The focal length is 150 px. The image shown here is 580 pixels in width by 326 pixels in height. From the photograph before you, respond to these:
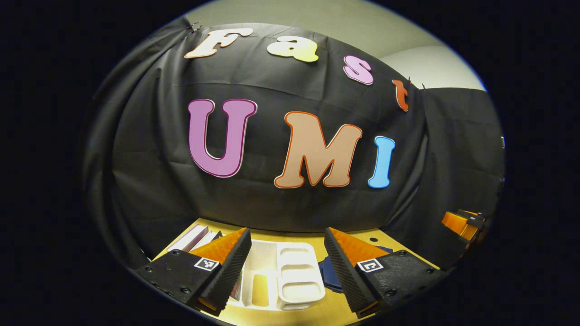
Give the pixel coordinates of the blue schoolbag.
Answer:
[330, 276]

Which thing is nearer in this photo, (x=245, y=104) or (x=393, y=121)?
(x=245, y=104)

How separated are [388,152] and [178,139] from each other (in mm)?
951

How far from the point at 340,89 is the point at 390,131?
342 millimetres

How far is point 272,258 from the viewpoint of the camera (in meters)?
0.34

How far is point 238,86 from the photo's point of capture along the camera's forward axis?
1.483ft

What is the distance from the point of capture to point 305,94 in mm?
484

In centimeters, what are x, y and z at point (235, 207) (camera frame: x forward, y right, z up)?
(57.6, -24.2, -20.6)

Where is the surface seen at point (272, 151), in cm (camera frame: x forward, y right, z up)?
(50.1, -6.6, 5.8)

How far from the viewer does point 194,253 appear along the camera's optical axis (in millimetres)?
72

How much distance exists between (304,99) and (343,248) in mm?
529

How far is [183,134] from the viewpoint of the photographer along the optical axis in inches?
18.22

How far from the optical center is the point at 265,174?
52.5cm

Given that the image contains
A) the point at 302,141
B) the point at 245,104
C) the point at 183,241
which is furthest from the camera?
the point at 302,141

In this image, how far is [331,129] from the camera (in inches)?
20.28

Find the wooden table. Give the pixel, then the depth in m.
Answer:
[290, 237], 0.636 m

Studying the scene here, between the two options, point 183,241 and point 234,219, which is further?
point 234,219

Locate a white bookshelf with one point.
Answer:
[281,276]

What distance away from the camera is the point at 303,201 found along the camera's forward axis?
58.0 cm

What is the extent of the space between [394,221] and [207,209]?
3.536 feet
